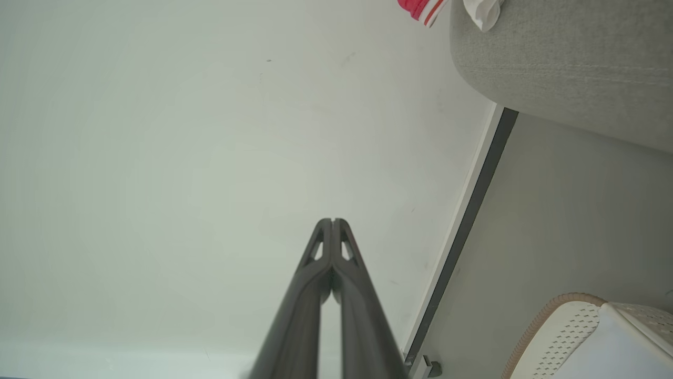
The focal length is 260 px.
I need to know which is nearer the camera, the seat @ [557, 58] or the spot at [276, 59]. That would be the seat @ [557, 58].
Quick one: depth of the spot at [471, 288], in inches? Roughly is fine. Roughly 30 in from the viewpoint.
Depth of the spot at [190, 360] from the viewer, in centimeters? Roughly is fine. Estimated at 96 cm.
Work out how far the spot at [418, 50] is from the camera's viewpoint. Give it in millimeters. I'd say 531 mm.
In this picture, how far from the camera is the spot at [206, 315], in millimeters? That's 855 mm.
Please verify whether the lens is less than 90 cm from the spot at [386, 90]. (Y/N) Y
